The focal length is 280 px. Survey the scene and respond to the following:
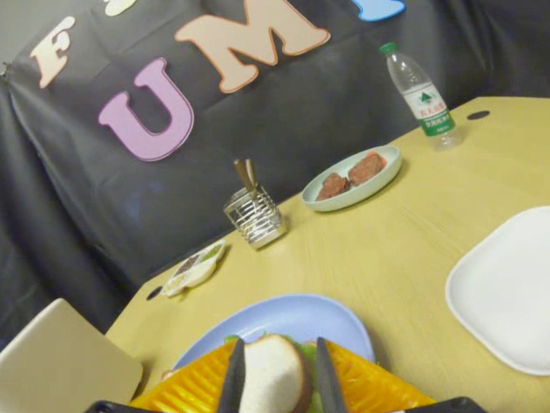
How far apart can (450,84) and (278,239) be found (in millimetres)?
715

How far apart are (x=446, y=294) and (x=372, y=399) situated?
0.451ft

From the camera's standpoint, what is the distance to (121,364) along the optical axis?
0.28 meters

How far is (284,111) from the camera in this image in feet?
2.58

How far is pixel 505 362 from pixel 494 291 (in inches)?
2.78

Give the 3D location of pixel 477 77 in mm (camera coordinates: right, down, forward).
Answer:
(606, -478, 624)

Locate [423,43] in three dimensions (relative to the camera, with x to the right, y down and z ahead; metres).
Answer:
(0.423, -0.572, 0.624)

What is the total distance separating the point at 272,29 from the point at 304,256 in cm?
74.6

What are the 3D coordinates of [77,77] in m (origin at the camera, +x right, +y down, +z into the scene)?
(-0.759, -0.595, 0.784)

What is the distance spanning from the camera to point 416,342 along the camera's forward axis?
17.1 centimetres

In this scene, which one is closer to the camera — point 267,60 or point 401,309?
point 401,309

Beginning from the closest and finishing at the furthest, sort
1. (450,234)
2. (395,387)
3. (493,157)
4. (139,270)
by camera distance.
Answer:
(395,387), (450,234), (493,157), (139,270)

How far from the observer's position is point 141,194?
916 mm

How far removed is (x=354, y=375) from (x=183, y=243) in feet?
3.08

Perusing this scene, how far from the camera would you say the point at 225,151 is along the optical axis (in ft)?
2.77

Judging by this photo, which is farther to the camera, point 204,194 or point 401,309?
point 204,194

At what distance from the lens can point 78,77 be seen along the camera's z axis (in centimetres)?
78.5

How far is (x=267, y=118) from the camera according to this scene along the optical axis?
798 mm

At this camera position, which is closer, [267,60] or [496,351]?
[496,351]

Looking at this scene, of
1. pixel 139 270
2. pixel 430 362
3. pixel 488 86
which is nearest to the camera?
pixel 430 362

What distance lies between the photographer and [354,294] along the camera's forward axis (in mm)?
271

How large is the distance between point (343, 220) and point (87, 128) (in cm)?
97.3

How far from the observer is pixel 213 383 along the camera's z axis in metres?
0.09
